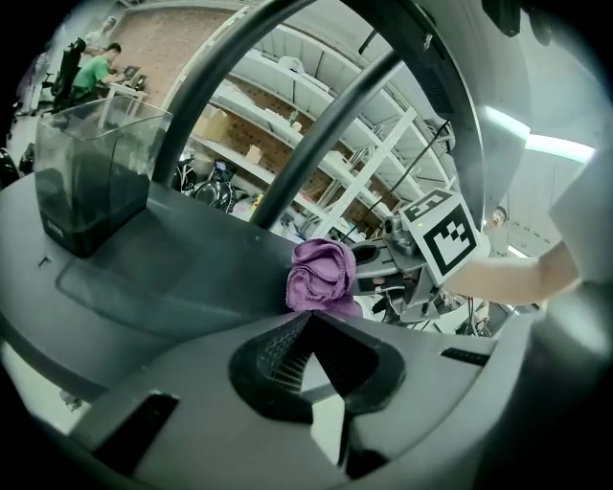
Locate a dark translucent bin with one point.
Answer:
(91, 183)

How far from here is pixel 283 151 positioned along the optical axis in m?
1.60

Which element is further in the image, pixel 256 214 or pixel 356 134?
pixel 356 134

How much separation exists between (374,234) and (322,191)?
3.392 feet

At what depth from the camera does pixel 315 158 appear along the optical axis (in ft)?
0.71

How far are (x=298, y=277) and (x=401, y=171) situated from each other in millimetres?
1574

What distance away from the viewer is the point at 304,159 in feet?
0.71

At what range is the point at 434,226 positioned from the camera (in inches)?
4.19

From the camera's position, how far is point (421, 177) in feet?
5.65

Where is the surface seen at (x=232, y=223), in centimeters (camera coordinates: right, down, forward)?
(-11.6, -2.7, 20.3)

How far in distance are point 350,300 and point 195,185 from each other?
1545 millimetres

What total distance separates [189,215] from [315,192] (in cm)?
184.3

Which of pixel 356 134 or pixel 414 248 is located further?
pixel 356 134

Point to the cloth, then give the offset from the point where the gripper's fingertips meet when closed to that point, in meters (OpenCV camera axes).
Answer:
[323,277], offset (0.007, -0.016, 0.037)

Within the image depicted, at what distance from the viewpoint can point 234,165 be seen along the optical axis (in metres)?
1.46

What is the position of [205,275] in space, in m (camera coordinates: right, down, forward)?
(-0.097, 0.032, 0.116)

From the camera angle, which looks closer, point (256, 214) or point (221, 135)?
point (256, 214)

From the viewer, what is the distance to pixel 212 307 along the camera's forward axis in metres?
0.10

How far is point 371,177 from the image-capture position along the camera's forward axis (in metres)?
1.82
